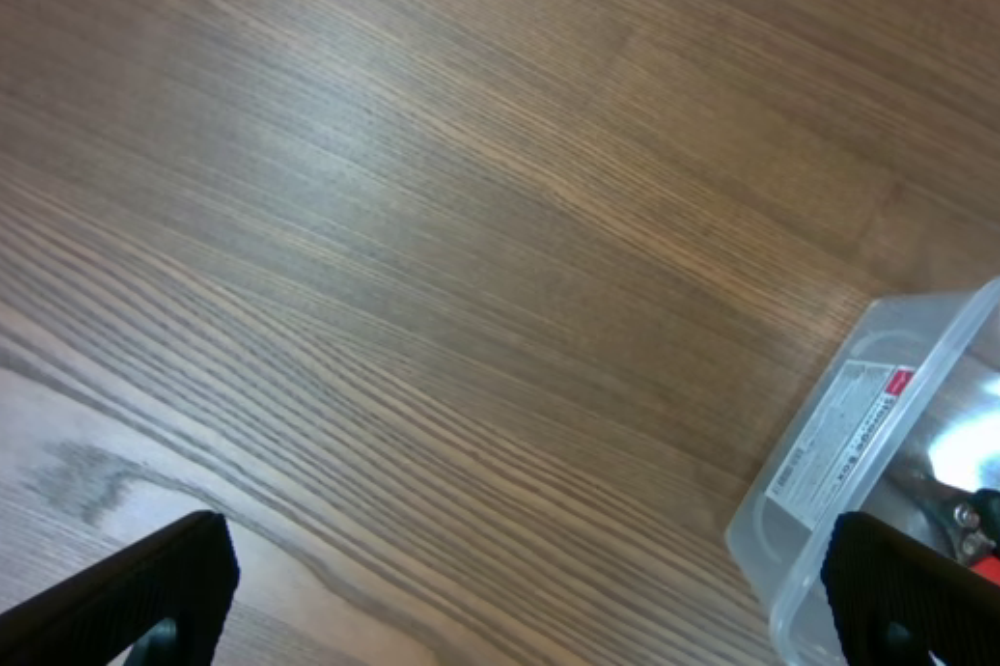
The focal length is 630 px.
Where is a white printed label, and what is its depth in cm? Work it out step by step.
Pixel: (867, 387)
Edge pixels: (789, 510), (882, 364)
Size in pixels = √((882 - 789)² + (510 - 364)²) = 173 px
Physical size ≈ 7.9 cm
Depth = focal length × physical size / size in pixels = 630 × 7.9 / 173 = 28.8 cm
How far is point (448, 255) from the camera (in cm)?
33.4
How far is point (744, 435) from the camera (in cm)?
34.3
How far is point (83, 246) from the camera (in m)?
0.330
